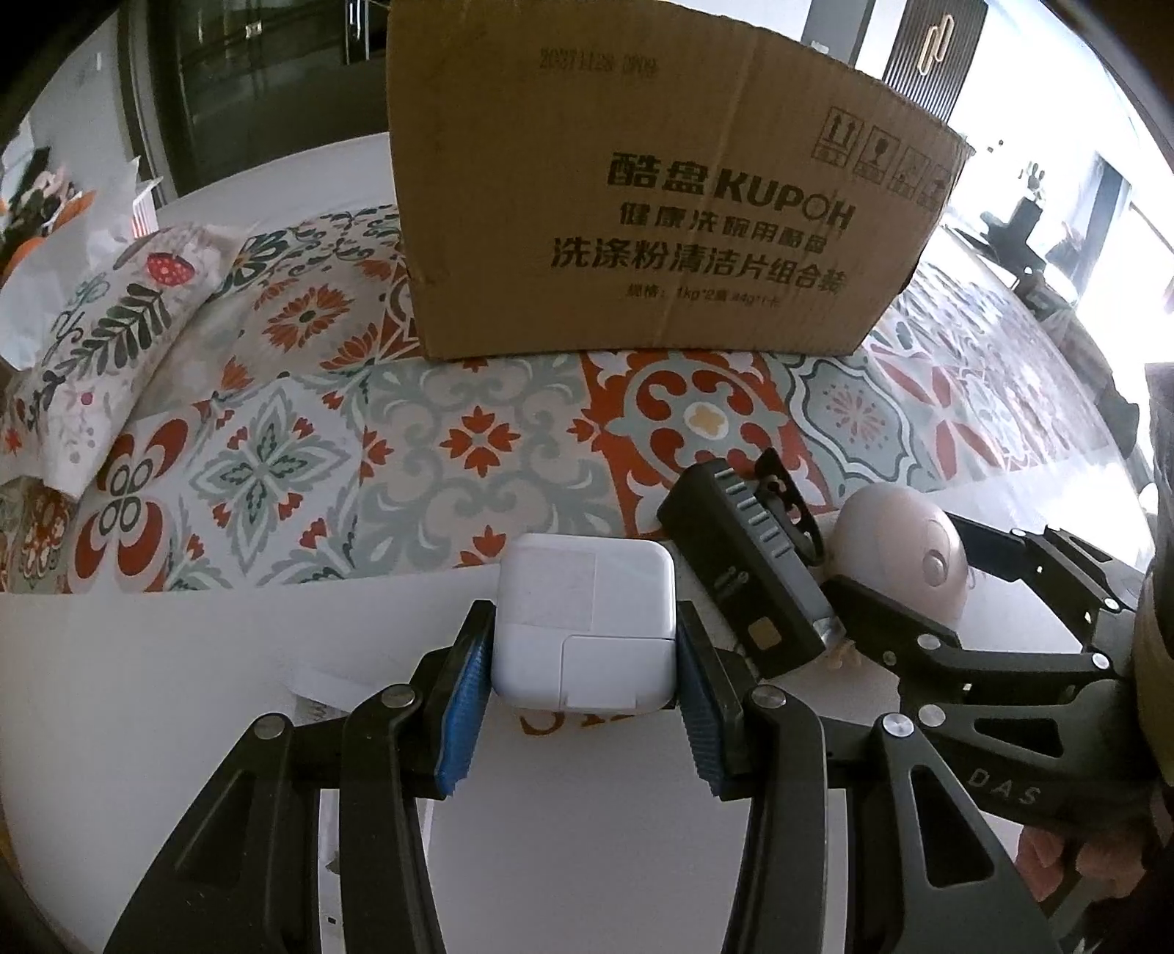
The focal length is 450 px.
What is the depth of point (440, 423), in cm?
16.6
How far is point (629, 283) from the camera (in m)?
0.158
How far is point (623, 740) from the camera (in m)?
0.119
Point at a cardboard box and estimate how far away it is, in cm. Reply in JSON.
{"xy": [613, 173], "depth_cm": 11.4}
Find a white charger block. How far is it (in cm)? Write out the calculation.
Pixel: (585, 630)
Endpoints: (496, 619), (674, 629)
Size in the image = sqrt((674 - 496)^2 + (629 - 619)^2) = 178 px
True size: about 4.1 cm
Distance = focal length * true size / size in the image = 450 * 4.1 / 178 = 10.4 cm
